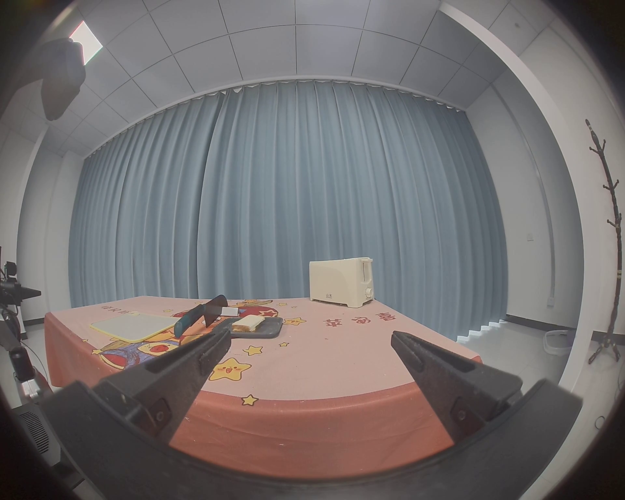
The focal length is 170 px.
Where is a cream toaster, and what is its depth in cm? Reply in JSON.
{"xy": [346, 280], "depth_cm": 54.1}
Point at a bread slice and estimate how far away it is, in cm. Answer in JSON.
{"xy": [248, 323], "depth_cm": 34.8}
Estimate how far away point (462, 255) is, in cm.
124.4
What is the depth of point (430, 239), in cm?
125.4
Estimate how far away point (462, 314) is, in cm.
122.0
